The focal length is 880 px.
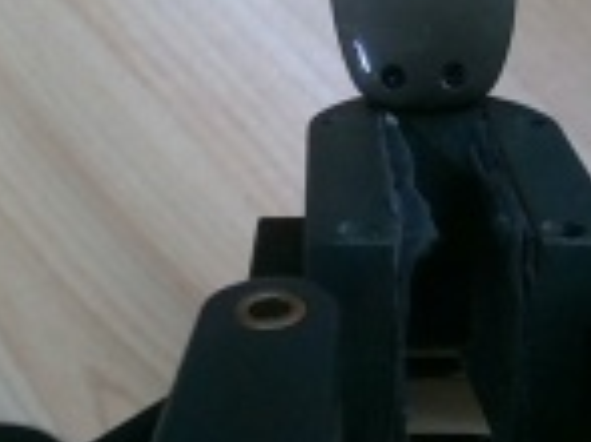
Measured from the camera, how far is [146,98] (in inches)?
9.29

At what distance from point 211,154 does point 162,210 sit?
0.019 metres

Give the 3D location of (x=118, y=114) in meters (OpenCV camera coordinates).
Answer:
(-0.047, -0.029, 0.235)

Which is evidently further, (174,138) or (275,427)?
(174,138)

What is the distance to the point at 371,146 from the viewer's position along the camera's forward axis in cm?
9.0

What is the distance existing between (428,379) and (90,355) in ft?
0.469

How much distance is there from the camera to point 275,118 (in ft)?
0.764

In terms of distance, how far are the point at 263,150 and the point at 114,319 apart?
56 millimetres

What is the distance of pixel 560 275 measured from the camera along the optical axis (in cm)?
7.5

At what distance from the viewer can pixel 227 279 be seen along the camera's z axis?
223mm

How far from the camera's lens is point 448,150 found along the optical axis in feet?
0.300

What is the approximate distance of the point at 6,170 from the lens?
233mm

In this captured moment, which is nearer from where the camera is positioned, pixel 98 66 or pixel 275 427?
pixel 275 427

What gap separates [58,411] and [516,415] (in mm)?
160

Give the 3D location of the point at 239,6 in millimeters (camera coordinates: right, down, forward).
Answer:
(-16, -60, 242)

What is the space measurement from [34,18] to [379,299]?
0.195m

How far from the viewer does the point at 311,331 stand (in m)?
0.070

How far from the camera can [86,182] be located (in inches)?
9.10

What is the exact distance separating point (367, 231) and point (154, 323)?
15.0 cm

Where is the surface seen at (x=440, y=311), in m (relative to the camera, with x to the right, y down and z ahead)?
(0.015, 0.009, 0.092)
